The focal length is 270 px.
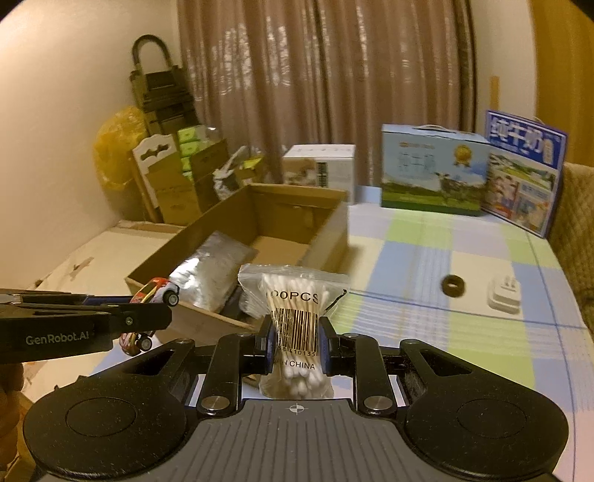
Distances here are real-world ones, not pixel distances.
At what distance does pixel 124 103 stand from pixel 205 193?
37.09 inches

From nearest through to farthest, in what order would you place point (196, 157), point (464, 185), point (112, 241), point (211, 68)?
point (464, 185) < point (196, 157) < point (112, 241) < point (211, 68)

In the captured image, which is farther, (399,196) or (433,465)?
(399,196)

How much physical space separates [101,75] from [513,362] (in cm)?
211.9

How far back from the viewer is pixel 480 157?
52.6cm

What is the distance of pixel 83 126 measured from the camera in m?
1.123

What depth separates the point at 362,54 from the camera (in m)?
1.191

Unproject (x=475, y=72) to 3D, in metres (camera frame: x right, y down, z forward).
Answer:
(0.931, -0.959, 0.970)

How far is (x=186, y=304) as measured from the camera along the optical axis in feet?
0.894

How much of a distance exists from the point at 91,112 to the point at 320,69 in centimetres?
137.1

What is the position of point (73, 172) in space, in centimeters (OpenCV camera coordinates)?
(-127.1, -48.1, 115.0)

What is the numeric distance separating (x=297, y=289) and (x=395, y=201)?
2.001 feet

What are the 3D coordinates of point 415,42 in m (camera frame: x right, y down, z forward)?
(0.633, -1.136, 1.031)

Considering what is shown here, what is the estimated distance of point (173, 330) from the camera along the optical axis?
0.326 metres

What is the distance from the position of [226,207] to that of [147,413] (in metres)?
0.492

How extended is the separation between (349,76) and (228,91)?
32.40 inches

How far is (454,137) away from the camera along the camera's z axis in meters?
0.535

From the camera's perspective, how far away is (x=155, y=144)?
1359 mm

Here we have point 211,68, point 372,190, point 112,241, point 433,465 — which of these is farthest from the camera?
point 211,68

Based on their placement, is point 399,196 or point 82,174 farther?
point 82,174

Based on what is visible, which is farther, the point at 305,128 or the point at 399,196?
the point at 305,128

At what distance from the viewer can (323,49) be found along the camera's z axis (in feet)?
4.022

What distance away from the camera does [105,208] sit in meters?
1.411
